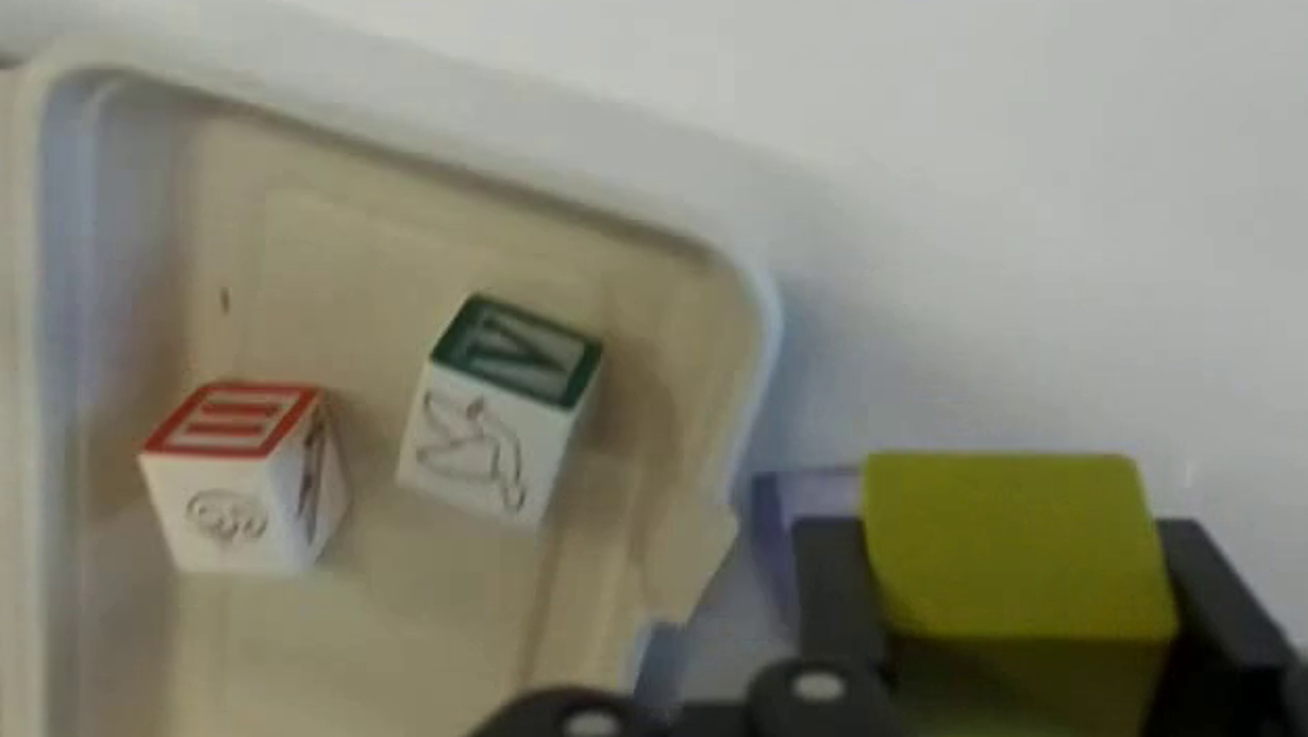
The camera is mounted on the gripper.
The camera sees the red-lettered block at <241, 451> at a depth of 12 in.
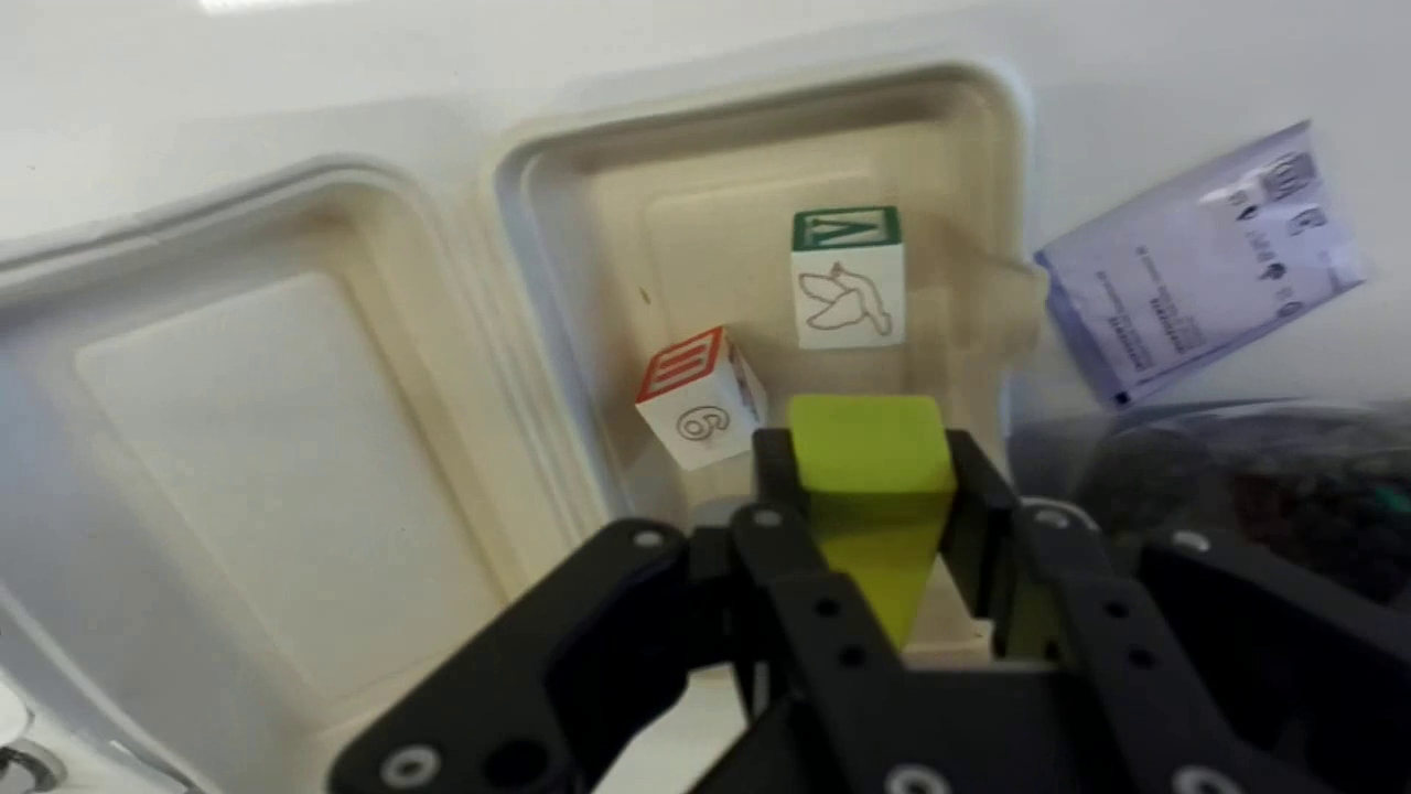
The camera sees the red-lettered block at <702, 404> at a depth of 10 in.
